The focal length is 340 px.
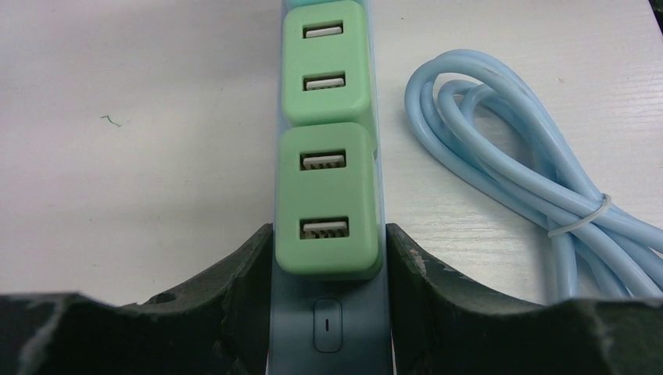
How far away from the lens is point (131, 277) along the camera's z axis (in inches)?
6.60

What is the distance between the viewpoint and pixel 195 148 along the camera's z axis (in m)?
0.188

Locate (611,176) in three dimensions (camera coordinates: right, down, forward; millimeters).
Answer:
(123, -5, 150)

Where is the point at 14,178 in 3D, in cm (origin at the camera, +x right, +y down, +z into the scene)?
(-19.4, -0.6, 20.1)

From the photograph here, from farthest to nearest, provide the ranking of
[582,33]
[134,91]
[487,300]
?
1. [134,91]
2. [582,33]
3. [487,300]

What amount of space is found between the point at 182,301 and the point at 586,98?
7.60 inches

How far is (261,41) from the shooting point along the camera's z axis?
0.681 ft

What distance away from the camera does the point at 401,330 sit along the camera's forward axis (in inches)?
4.14

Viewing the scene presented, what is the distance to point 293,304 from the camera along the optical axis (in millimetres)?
106

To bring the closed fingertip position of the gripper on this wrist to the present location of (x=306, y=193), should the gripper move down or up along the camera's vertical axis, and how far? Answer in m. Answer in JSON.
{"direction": "up", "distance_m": 0.017}

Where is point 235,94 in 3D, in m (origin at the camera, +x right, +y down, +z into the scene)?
(-0.059, -0.055, 0.197)

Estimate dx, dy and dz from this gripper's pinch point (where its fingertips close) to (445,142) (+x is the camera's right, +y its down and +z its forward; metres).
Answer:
(0.053, -0.040, 0.010)

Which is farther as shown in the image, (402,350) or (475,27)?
(475,27)

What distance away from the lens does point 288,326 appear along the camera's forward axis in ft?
0.345

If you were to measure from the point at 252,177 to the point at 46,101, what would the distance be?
0.161 m

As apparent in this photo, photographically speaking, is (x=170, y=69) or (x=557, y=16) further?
(x=170, y=69)

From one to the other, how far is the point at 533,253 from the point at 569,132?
0.205ft

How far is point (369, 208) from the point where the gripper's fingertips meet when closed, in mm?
68

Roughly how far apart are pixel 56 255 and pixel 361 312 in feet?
0.572

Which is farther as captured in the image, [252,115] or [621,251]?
[252,115]

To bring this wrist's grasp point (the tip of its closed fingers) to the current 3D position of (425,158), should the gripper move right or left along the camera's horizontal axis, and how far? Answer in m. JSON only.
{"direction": "right", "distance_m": 0.045}

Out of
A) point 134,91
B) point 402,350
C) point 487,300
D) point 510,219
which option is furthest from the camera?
point 134,91

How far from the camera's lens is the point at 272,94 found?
193 millimetres

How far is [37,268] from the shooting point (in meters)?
0.178

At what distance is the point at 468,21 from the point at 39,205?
266 millimetres

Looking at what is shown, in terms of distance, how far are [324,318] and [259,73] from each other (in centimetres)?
15.0

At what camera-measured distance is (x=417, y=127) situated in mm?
160
